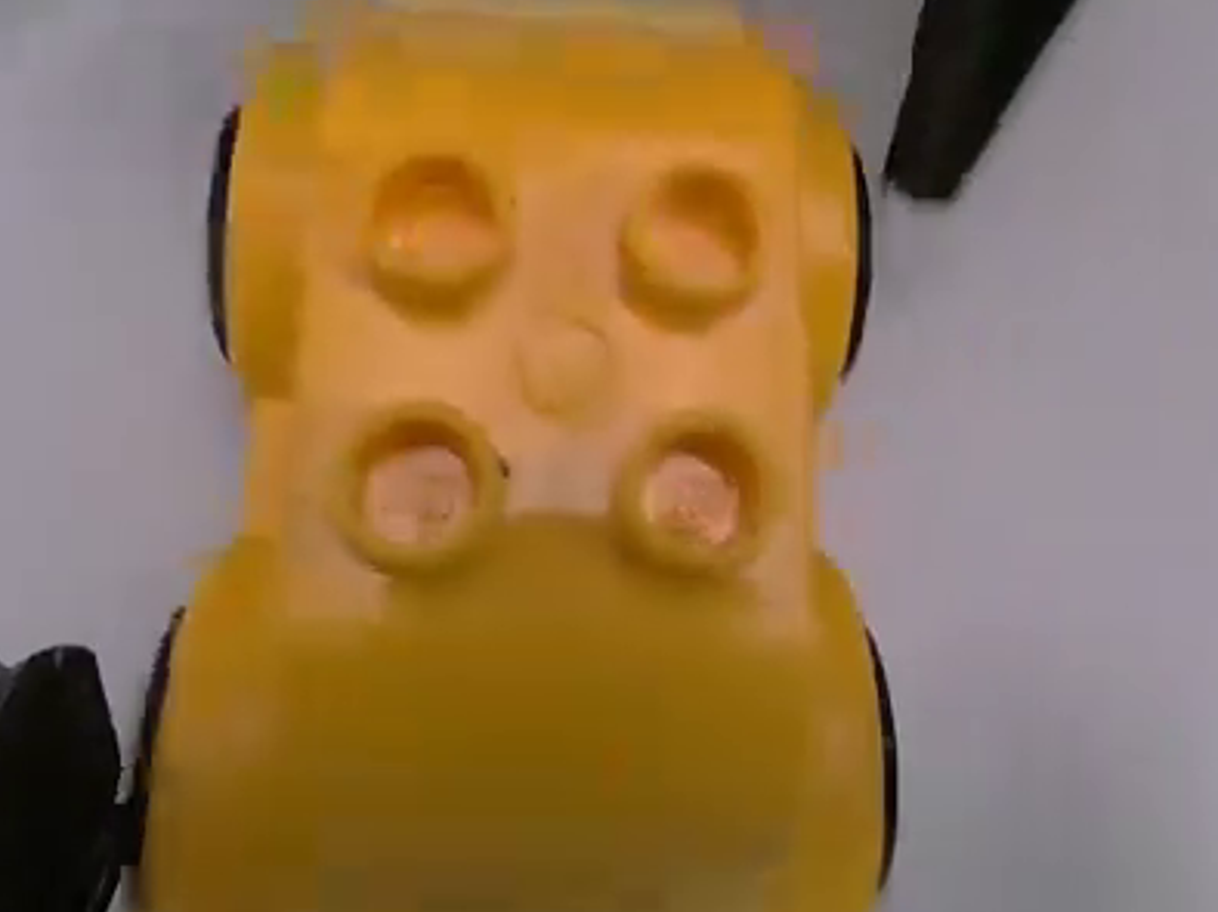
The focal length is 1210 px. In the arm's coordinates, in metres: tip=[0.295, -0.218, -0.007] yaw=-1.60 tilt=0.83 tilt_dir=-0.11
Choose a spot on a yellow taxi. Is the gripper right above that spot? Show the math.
Yellow taxi: at (554, 459)
Spot straight below the gripper: (697, 721)
Gap right in the picture ≈ -0.011 m
Gap up in the picture ≈ 0.017 m
Picture right, in the arm's axes = (cos(yaw), sin(yaw)) = (cos(-1.60), sin(-1.60)) = (-0.029, -1.000)
Picture up, in the arm's axes = (-sin(yaw), cos(yaw)) = (1.000, -0.029)
Move = gap right × picture right + gap up × picture up = -0.011 × (-0.029, -1.000) + 0.017 × (1.000, -0.029) = (0.017, 0.011) m
Goal = tip + move = (0.295, -0.218) + (0.017, 0.011) = (0.312, -0.207) m
Distance to move = √(0.017² + 0.011²) = 0.02025 m
Lined up (within 0.02 m)? 0.02025 ≥ 0.02, so no
